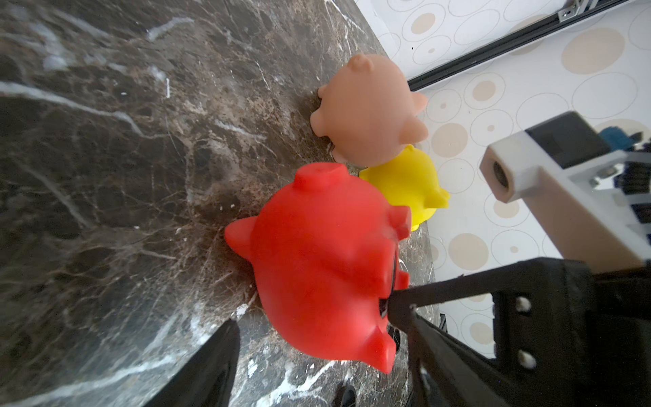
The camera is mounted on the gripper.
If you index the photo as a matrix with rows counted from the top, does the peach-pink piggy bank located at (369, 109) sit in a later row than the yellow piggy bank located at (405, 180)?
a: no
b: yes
a
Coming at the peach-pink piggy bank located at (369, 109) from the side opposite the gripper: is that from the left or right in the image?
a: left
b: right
b
